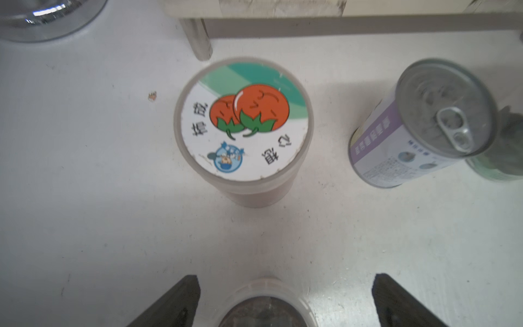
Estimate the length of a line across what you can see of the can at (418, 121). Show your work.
Actual span ≈ 6.9 cm
Edge pixels: (401, 76), (437, 169)
Apparent span = √((437 - 401)² + (169 - 76)²) = 100 px
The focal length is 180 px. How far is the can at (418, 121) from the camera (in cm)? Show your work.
Distance = focal length · actual span / apparent span = 180 · 6.9 / 100 = 12.4 cm
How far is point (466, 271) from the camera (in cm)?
17.7
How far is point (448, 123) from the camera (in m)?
0.128
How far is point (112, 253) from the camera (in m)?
0.164
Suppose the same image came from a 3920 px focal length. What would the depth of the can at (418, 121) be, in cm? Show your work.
Distance = focal length · actual span / apparent span = 3920 · 6.9 / 100 = 270.5 cm
